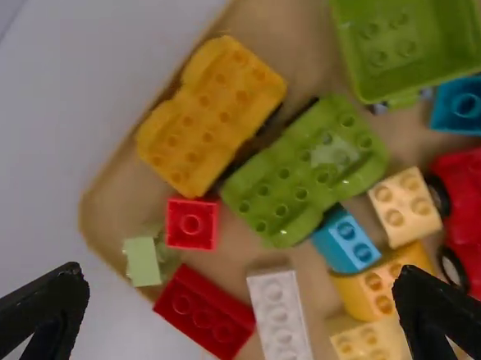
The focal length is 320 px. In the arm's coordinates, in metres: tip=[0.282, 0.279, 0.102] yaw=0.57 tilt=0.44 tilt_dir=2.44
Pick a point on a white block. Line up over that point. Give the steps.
White block: pixel (281, 315)
Spot straight below the gripper: (262, 214)
Offset right in the picture ≈ 0.013 m
Offset up in the picture ≈ -0.072 m
Picture right, in the arm's axes = (cos(yaw), sin(yaw)) = (cos(0.57), sin(0.57)) = (0.842, 0.540)
Picture up, in the arm's axes = (-sin(yaw), cos(yaw)) = (-0.540, 0.842)
Move = offset right × picture right + offset up × picture up = 0.013 × (0.842, 0.540) + (-0.072) × (-0.540, 0.842) = (0.050, -0.054) m
Target = tip + move = (0.282, 0.279) + (0.050, -0.054) = (0.332, 0.225) m
Length of the move = √(0.050² + (-0.054)²) = 0.074 m
Lined up already (within 0.02 m)? 0.074 ≥ 0.02, so no
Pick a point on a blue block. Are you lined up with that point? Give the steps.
Blue block: pixel (347, 241)
Spot straight below the gripper: (262, 214)
Offset right in the picture ≈ 0.052 m
Offset up in the picture ≈ -0.015 m
Picture right, in the arm's axes = (cos(yaw), sin(yaw)) = (cos(0.57), sin(0.57)) = (0.842, 0.540)
Picture up, in the arm's axes = (-sin(yaw), cos(yaw)) = (-0.540, 0.842)
Move = offset right × picture right + offset up × picture up = 0.052 × (0.842, 0.540) + (-0.015) × (-0.540, 0.842) = (0.052, 0.015) m
Target = tip + move = (0.282, 0.279) + (0.052, 0.015) = (0.334, 0.294) m
Length of the move = √(0.052² + 0.015²) = 0.054 m
Lined up (within 0.02 m)? 0.054 ≥ 0.02, so no
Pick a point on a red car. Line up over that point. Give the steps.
Red car: pixel (473, 213)
Spot straight below the gripper: (262, 214)
Offset right in the picture ≈ 0.124 m
Offset up in the picture ≈ 0.003 m
Picture right, in the arm's axes = (cos(yaw), sin(yaw)) = (cos(0.57), sin(0.57)) = (0.842, 0.540)
Picture up, in the arm's axes = (-sin(yaw), cos(yaw)) = (-0.540, 0.842)
Move = offset right × picture right + offset up × picture up = 0.124 × (0.842, 0.540) + 0.003 × (-0.540, 0.842) = (0.103, 0.069) m
Target = tip + move = (0.282, 0.279) + (0.103, 0.069) = (0.385, 0.348) m
Length of the move = √(0.103² + 0.069²) = 0.124 m
Lined up already (within 0.02 m)? 0.124 ≥ 0.02, so no
